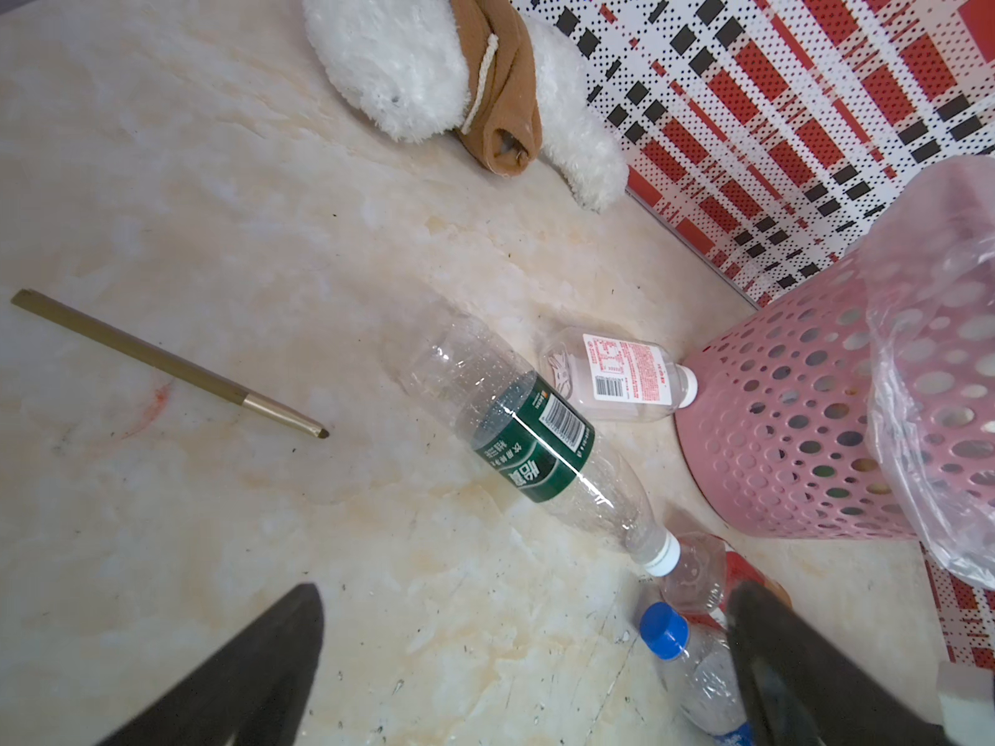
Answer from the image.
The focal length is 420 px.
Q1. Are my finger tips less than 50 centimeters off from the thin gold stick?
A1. Yes.

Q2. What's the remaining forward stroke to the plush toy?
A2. Roughly 28.0 centimeters.

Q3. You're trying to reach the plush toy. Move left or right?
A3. Left.

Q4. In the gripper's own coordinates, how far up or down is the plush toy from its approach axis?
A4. 13.3 centimeters up.

